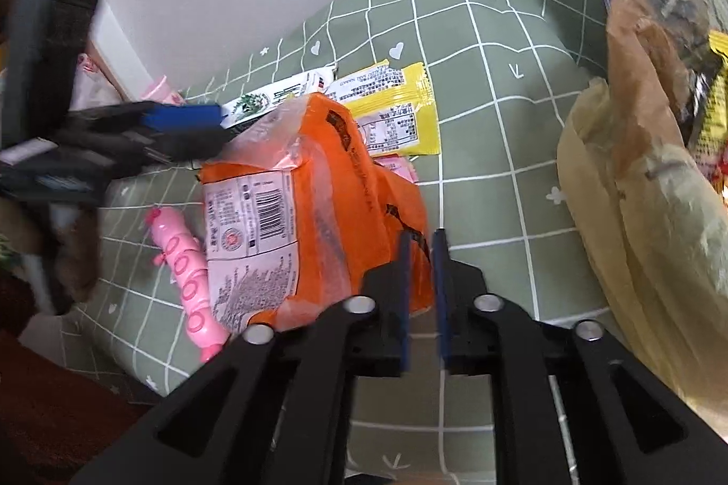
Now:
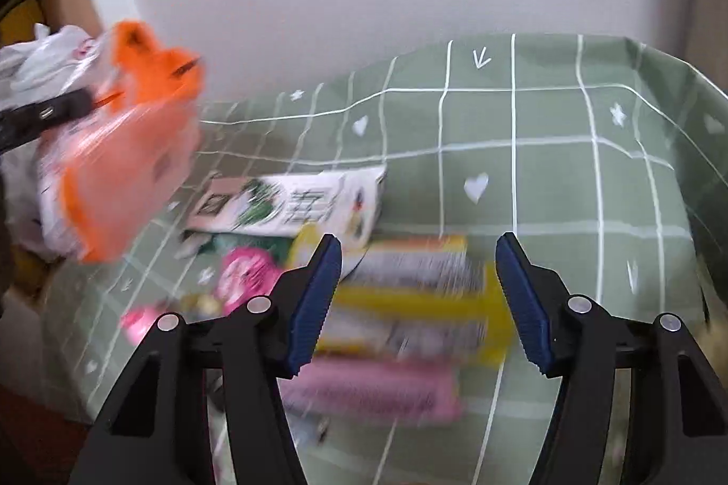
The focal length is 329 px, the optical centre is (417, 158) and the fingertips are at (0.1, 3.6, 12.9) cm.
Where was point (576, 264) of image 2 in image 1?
[468, 68]
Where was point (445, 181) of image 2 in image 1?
[376, 54]
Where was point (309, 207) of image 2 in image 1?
[288, 96]
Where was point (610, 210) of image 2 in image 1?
[486, 37]
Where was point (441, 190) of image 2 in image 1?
[375, 59]
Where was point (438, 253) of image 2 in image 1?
[371, 71]
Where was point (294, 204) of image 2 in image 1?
[276, 99]
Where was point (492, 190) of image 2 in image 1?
[407, 49]
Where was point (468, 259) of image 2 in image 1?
[391, 69]
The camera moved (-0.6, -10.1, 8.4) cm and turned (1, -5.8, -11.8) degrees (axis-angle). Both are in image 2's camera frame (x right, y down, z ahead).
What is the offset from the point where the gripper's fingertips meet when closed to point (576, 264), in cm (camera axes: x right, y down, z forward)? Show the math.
In image 1: (468, 68)
Lens distortion: too large to triangulate
Estimated depth ≈ 14.4 cm
Right of the camera ≈ 7.9 cm
Down from the camera ≈ 5.3 cm
Offset = (right, down, depth) - fingertips = (7.9, 5.3, 14.4) - (0.1, 3.6, 12.9) = (7.8, 1.7, 1.5) cm
Between the fingers? no
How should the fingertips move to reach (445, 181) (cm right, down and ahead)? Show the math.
In image 1: (376, 54)
Lens distortion: small
Corrected for the turn = (376, 54) rotated by (-1, 5.8, 11.8) degrees = (431, 58)
Shift in y = 58 - 181 = -123 px
Pixels from centre = 58 - 158 = -100 px
Depth = (focal length · move down - pixels from centre · move ahead) / shift = (329 · (-10.1) - (-100) · 8.4) / (-123) = (-3322.9 - (-840)) / (-123) = -2482.9 / (-123) = 20.2 cm
Right of the camera = (x - centre x) · depth / focal length = (445 - 417) · 20.2 / 329 = 1.7 cm
Down from the camera = (y - centre y) · depth / focal length = (181 - 158) · 20.2 / 329 = 1.4 cm
Offset = (right, down, depth) - fingertips = (1.7, 1.4, 20.2) - (0.1, 3.6, 12.9) = (1.6, -2.2, 7.3) cm
Between the fingers? no
